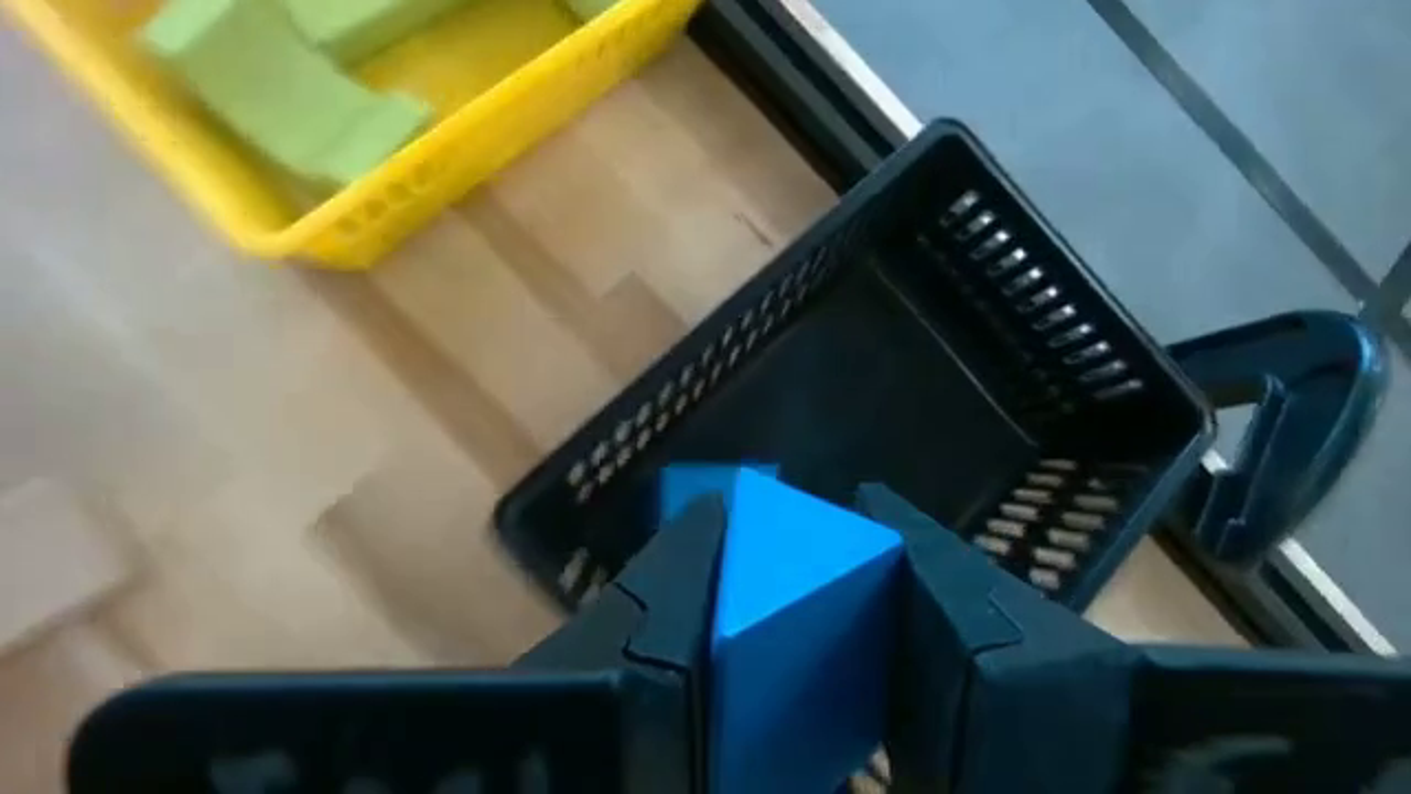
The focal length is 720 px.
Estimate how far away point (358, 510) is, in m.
0.188
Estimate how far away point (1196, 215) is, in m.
1.346
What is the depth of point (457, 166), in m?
0.175
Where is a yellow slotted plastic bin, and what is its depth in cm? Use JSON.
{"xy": [532, 84], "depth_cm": 16.3}
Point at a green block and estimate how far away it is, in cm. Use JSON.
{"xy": [305, 113], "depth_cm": 18.6}
